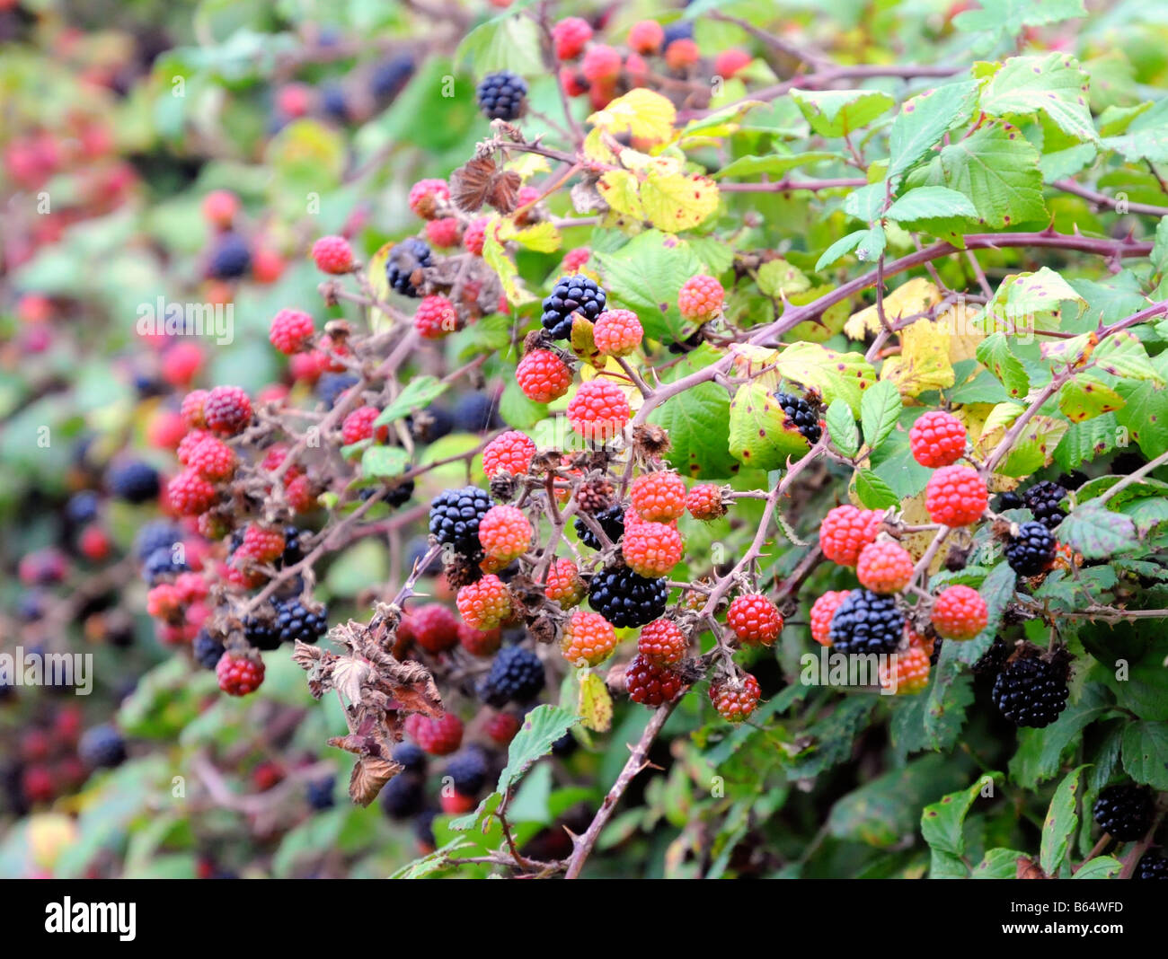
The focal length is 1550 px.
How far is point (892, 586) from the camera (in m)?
0.324
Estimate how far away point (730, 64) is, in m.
0.528
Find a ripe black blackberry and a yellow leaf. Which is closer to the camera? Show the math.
Ripe black blackberry: at (627, 596), depth ≈ 34.9 cm
Yellow leaf: at (638, 116), depth ≈ 41.9 cm
Comparison: 34.9 < 41.9
Answer: ripe black blackberry
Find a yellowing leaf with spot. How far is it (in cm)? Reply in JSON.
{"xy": [895, 307], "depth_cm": 40.2}
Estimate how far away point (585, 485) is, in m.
0.349
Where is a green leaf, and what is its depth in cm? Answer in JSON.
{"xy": [892, 802], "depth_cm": 44.7}
